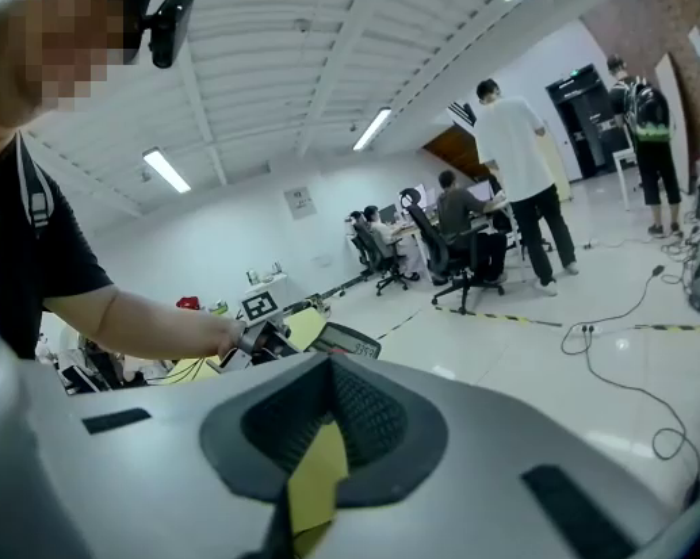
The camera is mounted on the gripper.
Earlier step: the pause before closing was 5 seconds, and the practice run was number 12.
Query: How far back from the lens is point column 329, row 68, in metres? Roughly is fine.
Result: The scene depth at point column 329, row 68 is 1.6 m.
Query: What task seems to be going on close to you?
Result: A person in a black top seems to be operating or adjusting a device with a black-and-white square marker, though the exact goal isn't clear.
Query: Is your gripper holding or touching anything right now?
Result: Something flat and yellow shows between the dark textured pads, but I can't tell whether it's being gripped or is just behind them.
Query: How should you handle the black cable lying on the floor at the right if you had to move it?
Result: Lift it gently without yanking, since it may be plugged in and pulling could disconnect or damage it.
Query: What's the camera depth reading for the white floor at pixel column 502, row 356, in metres? Roughly is fine.
Result: The image puts the white floor at pixel column 502, row 356 at a depth of 1.1 m.
Query: How much is the distance from point column 505, row 358 to point column 316, row 153, in metres? Roughly is fine.
Result: The distance from point column 505, row 358 to point column 316, row 153 is 4.4 m.
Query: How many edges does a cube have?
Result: Twelve edges
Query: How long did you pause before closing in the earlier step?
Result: The pause before closing was 5 seconds.
